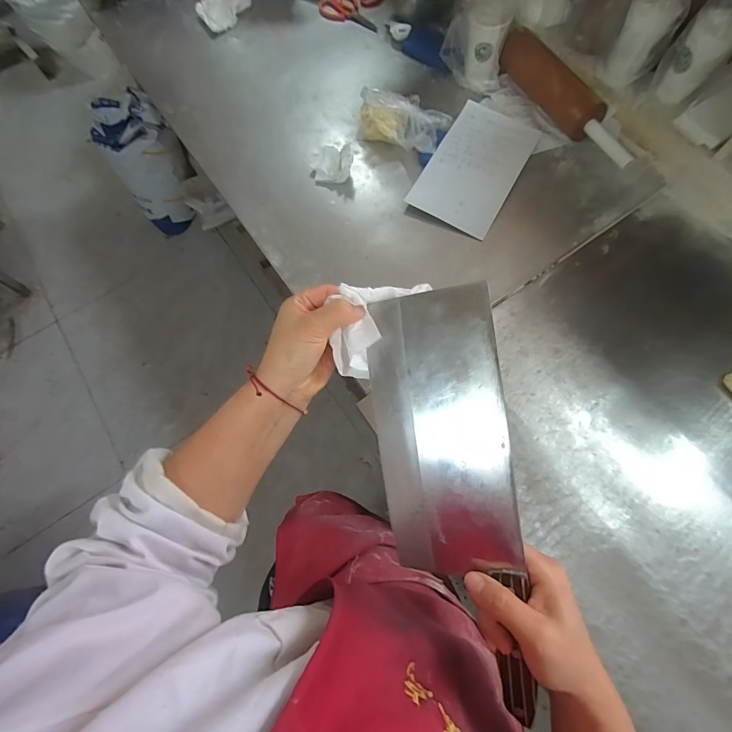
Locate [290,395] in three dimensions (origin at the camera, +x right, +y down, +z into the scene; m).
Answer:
(-0.062, 0.024, 0.314)

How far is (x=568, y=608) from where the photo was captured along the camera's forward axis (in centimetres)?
26.8

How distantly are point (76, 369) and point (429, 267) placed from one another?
1.303m

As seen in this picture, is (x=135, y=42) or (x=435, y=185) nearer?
(x=435, y=185)

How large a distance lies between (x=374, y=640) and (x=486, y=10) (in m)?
0.961

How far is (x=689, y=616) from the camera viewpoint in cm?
52.6

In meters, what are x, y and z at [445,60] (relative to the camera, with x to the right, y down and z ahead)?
(0.171, -0.652, 0.812)

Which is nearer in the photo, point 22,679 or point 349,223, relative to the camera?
point 22,679

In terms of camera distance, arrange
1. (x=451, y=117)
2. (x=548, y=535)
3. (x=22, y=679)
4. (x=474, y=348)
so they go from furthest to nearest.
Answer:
(x=451, y=117) → (x=548, y=535) → (x=474, y=348) → (x=22, y=679)

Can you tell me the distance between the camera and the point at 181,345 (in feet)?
4.780

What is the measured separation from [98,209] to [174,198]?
27.5 cm

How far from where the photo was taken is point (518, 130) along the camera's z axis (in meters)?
0.757

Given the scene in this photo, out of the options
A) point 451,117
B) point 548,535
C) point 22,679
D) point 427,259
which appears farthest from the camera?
point 451,117

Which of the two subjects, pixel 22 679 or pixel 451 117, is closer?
pixel 22 679

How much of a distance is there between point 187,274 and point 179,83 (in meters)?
0.745

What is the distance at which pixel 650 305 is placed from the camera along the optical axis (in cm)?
67.3

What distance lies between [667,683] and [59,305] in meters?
1.849

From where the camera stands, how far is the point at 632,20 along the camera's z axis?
0.633m

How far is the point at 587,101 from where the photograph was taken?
0.704m

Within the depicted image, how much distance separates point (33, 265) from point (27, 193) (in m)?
0.302

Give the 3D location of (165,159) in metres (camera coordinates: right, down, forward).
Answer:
(-0.682, -0.700, 1.292)

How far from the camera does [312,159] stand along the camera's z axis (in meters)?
0.768

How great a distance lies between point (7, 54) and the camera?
1.452m
